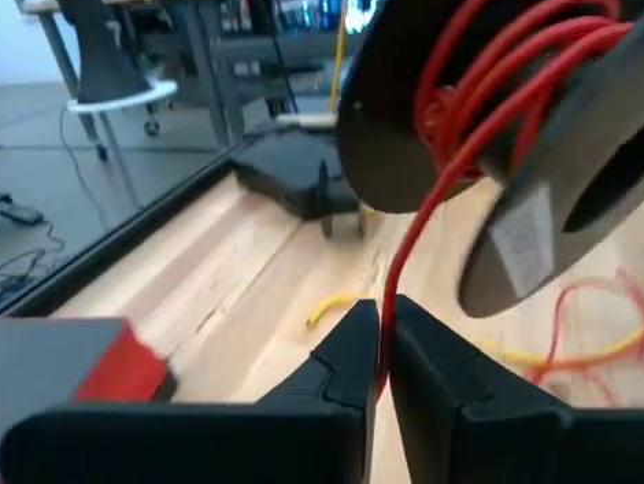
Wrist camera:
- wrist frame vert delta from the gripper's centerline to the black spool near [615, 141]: up by 47 millimeters
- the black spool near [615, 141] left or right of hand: right
